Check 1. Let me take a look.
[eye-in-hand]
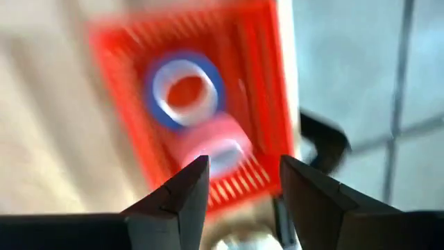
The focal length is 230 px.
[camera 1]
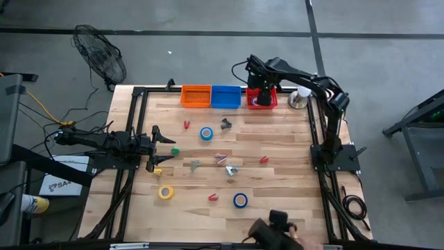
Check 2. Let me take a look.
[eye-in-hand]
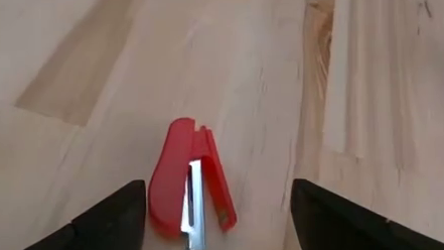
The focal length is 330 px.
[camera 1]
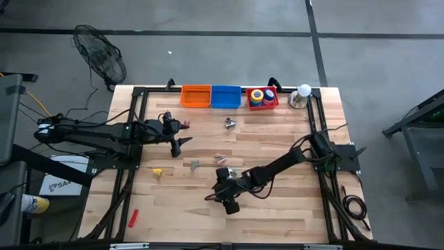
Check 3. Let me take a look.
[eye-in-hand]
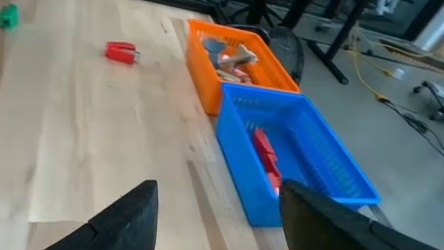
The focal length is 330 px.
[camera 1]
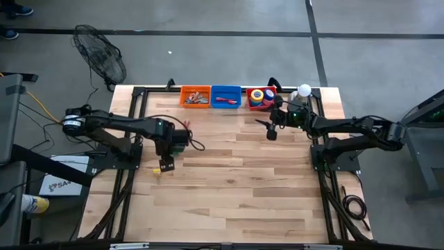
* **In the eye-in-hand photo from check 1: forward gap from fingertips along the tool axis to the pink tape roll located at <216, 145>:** 5.7 centimeters
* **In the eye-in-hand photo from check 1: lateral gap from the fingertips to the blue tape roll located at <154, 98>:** 6.1 centimeters left
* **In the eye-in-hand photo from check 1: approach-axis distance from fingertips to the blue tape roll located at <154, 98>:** 5.8 centimeters
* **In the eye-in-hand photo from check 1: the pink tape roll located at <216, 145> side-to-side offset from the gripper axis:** 1.8 centimeters left
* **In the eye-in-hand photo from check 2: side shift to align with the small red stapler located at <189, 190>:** 1.2 centimeters left
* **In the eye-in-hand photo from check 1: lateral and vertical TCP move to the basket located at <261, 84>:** 1.6 centimeters right / 2.5 centimeters up
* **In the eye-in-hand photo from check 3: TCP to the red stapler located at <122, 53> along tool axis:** 33.0 centimeters
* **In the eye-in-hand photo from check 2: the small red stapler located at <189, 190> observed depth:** 10.8 centimeters
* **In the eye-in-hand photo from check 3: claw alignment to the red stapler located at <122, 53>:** 10.2 centimeters left / 0.9 centimeters up
